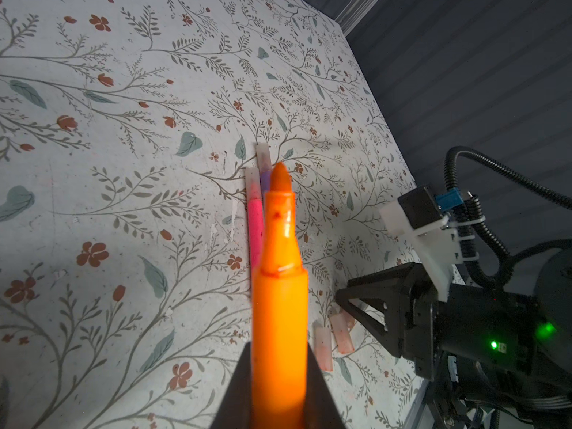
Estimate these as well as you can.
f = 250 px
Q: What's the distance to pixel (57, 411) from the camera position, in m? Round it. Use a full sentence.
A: Measured from the camera, pixel (57, 411) is 0.12 m away.
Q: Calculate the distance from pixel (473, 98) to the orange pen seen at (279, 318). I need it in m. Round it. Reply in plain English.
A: Straight-line distance, pixel (473, 98) to the orange pen seen at (279, 318): 0.71 m.
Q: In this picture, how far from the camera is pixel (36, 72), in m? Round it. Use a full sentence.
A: The camera depth at pixel (36, 72) is 0.17 m.
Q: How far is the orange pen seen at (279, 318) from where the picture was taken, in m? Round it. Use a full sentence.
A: The orange pen seen at (279, 318) has a depth from the camera of 0.06 m.
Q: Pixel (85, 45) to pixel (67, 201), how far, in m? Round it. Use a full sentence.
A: The distance from pixel (85, 45) to pixel (67, 201) is 0.14 m.
